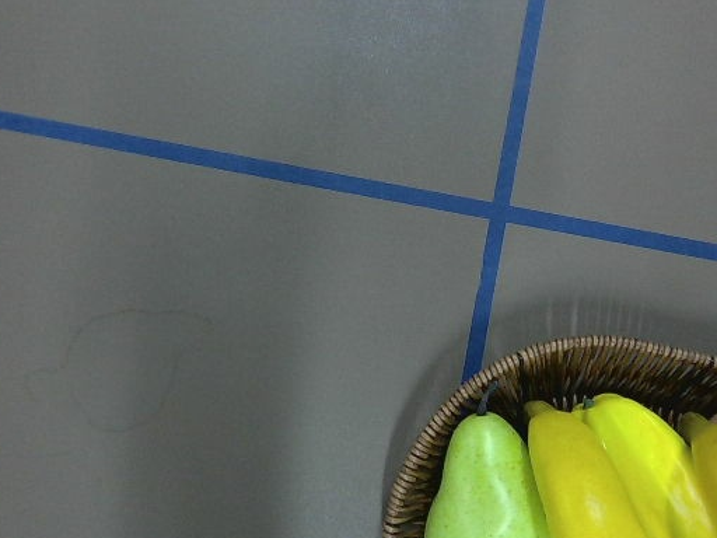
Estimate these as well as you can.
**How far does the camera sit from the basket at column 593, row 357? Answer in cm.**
34.0 cm.

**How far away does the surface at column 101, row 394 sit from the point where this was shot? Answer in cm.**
37.0 cm.

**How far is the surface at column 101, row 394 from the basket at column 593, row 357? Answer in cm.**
27.2 cm.

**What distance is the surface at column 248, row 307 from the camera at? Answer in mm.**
372 mm.

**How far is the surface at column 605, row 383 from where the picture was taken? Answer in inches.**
13.9 in.

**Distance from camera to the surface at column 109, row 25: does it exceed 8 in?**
Yes.

